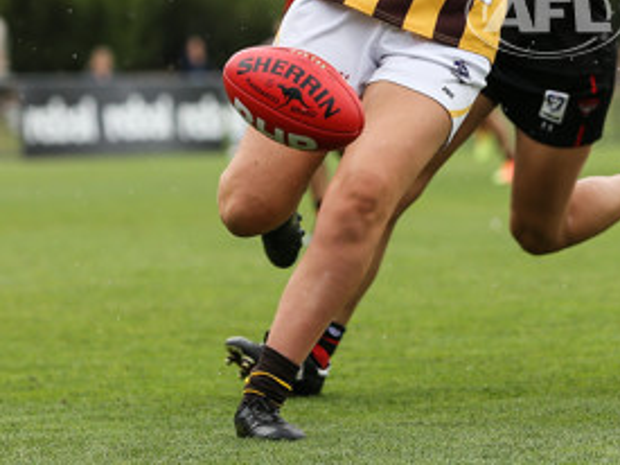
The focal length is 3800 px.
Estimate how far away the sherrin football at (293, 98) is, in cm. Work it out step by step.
Endpoints: (224, 65), (360, 134)
Actual size ≈ 37.9 cm
Size in pixels = √((360 - 224)² + (134 - 65)²) = 153 px
Distance from the camera = focal length · actual size / size in pixels = 3800 · 37.9 / 153 = 941.3 cm
